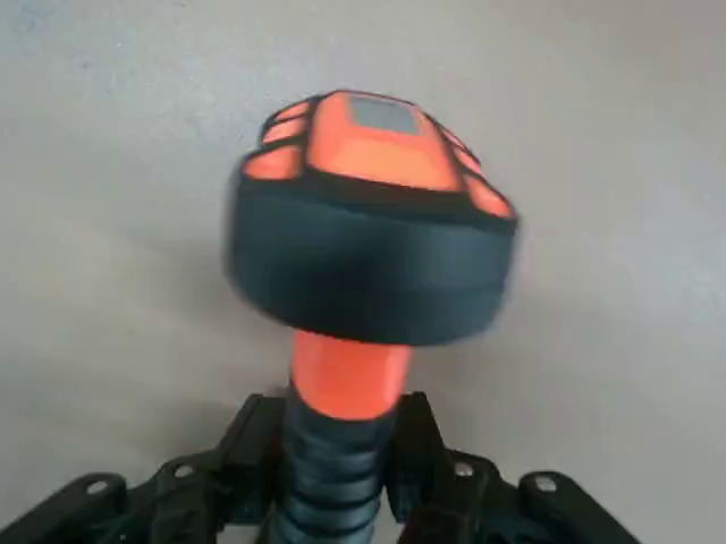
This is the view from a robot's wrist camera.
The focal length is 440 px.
Question: Tell me how far into the scene the spot at pixel (551, 367) sits, measured from the camera.
Answer: 7.4 in

Question: How far from the spot at pixel (17, 266) is the spot at pixel (279, 101)?
Answer: 4.8 in

Question: distance camera the spot at pixel (691, 305)
Answer: 7.4 in

Question: Can you estimate how far the spot at pixel (663, 280) is from the spot at pixel (691, 305)?
Answer: 0.7 in

Question: At what distance from the camera does the spot at pixel (17, 266) appear?
Answer: 6.7 in

